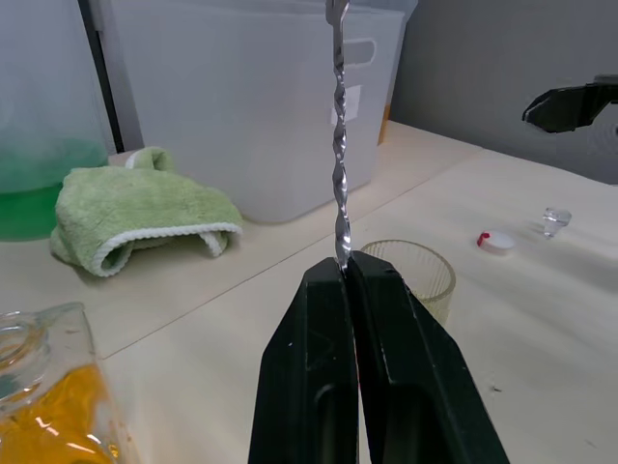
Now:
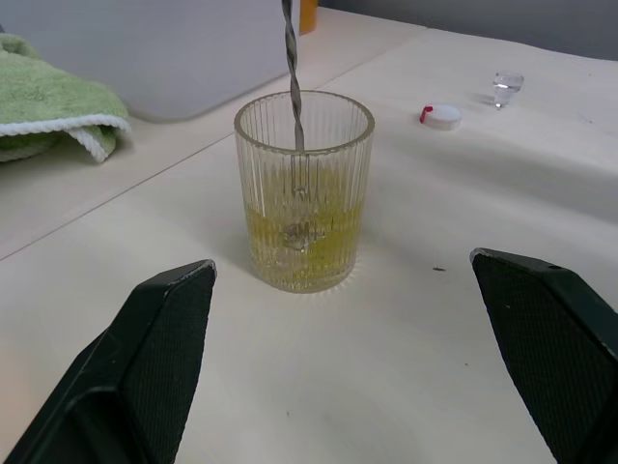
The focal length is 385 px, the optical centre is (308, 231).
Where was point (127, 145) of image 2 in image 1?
[235, 243]
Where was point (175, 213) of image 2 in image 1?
[277, 310]
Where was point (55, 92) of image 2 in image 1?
[195, 203]
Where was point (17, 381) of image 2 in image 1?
[172, 440]
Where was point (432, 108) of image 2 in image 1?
[488, 235]
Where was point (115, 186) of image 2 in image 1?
[228, 279]
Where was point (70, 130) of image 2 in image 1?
[201, 233]
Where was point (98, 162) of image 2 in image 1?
[214, 257]
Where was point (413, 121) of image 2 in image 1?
[471, 243]
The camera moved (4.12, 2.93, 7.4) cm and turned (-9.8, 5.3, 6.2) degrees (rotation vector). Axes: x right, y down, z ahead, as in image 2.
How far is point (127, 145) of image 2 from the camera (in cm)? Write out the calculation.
In image 1: (235, 243)
Lens distortion: small
Corrected for the turn = (235, 243) rotated by (9.8, -5.3, -6.2) degrees = (195, 186)
Disparity in x = 195 - 127 = 68 px
Pixels from centre = 195 - 308 = -113 px
Depth = (focal length * move right - pixels from centre * move ahead) / disparity = (385 * 4.12 - (-113) * 7.4) / 68 = (1586.2 - (-836.2)) / 68 = 2422.4 / 68 = 35.6 cm
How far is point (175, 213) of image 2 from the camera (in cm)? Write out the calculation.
In image 1: (277, 310)
Lens distortion: small
Corrected for the turn = (277, 310) rotated by (9.8, -5.3, -6.2) degrees = (247, 248)
Disparity in x = 247 - 175 = 72 px
Pixels from centre = 247 - 308 = -61 px
Depth = (focal length * move right - pixels from centre * move ahead) / disparity = (385 * 4.12 - (-61) * 7.4) / 72 = (1586.2 - (-451.4)) / 72 = 2037.6 / 72 = 28.3 cm
